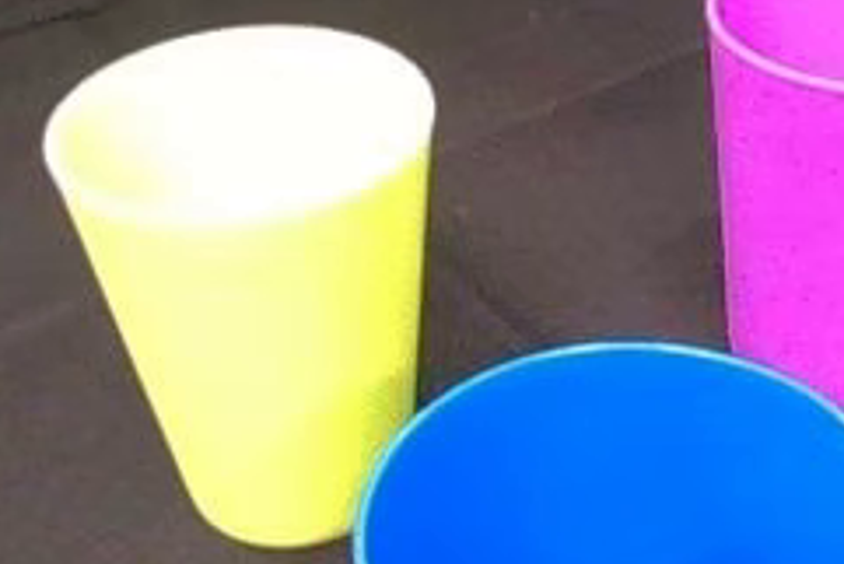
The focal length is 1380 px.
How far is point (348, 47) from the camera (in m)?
0.25
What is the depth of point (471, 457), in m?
0.18
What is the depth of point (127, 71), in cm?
24.1
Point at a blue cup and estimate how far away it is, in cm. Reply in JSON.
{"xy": [642, 562], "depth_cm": 19.5}
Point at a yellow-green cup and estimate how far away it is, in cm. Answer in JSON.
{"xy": [236, 173], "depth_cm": 25.5}
